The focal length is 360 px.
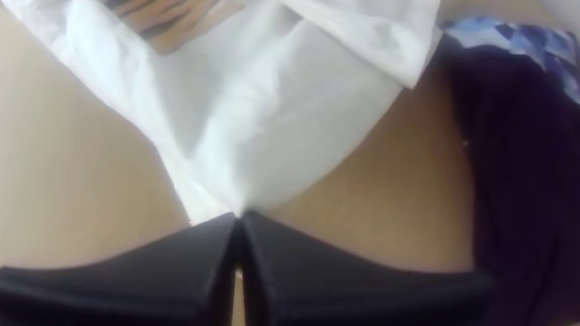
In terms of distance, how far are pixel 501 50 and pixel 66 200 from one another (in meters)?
0.38

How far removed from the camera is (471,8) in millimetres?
346

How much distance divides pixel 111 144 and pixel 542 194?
0.35 m

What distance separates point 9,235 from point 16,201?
0.103ft

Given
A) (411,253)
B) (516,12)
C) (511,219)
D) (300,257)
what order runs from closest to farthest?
(300,257), (511,219), (411,253), (516,12)

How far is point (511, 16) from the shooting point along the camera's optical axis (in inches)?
13.97

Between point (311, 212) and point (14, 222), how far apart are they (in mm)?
250

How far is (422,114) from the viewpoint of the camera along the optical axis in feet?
0.99

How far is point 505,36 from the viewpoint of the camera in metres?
0.27

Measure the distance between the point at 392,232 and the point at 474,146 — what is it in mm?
101

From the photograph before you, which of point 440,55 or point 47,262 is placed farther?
point 440,55

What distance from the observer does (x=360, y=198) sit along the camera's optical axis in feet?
0.91

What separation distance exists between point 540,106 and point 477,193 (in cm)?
9.5

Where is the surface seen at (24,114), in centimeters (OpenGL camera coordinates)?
(-23.9, 3.9, -25.9)

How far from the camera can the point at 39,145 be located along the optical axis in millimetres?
255

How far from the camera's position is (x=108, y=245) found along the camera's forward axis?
24.6 cm

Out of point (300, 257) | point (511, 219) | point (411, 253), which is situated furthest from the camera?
point (411, 253)

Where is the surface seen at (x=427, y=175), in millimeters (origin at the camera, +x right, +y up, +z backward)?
(117, -12, -290)

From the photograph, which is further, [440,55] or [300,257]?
[440,55]

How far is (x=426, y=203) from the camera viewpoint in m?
0.28

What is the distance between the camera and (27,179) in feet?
0.81

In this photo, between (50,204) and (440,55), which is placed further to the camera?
(440,55)

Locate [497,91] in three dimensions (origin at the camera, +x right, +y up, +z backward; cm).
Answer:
(17.1, 5.2, -25.2)
